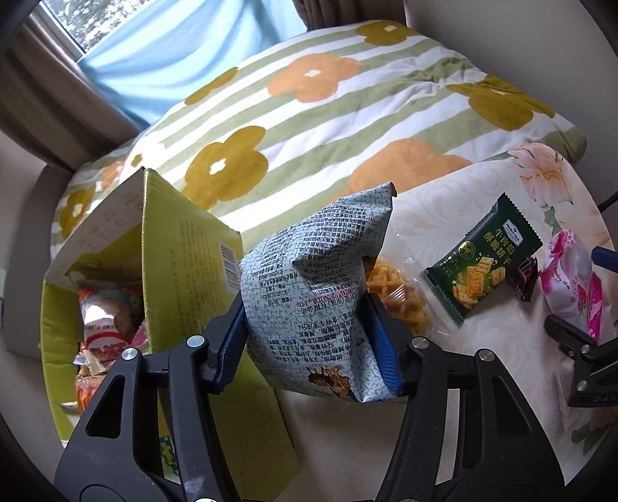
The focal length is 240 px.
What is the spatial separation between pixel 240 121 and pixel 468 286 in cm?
68.1

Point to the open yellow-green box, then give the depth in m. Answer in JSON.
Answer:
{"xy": [181, 270], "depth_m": 0.125}

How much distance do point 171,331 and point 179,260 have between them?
0.046 m

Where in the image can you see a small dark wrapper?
(523, 276)

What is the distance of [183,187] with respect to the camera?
584 mm

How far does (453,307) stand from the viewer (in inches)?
5.67

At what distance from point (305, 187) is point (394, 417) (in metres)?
0.405

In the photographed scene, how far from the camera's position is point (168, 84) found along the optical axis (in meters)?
0.868

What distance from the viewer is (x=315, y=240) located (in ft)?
0.293

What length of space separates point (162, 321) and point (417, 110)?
553mm

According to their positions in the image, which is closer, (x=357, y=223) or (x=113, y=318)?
(x=357, y=223)

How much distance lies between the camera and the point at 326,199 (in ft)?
1.368

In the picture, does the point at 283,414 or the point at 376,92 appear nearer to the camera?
the point at 283,414

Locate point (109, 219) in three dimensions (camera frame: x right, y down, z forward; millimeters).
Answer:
(-184, -16, 160)

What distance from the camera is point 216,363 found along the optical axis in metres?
0.066

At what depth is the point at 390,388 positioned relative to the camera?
0.066 metres

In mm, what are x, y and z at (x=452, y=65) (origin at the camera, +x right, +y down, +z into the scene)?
(403, -485, 449)

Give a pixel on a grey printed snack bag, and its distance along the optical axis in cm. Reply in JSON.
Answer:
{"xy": [320, 293], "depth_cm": 8.5}

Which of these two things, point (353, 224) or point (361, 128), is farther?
point (361, 128)

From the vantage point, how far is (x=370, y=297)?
98mm
